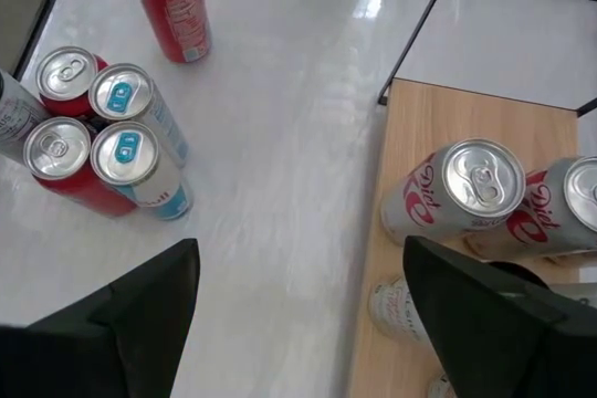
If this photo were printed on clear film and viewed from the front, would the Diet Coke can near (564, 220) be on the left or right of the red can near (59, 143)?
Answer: right
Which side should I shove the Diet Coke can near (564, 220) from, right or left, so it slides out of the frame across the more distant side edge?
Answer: right
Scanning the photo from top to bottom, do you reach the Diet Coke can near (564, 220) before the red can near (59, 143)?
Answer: no
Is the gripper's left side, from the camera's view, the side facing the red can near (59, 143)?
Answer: yes
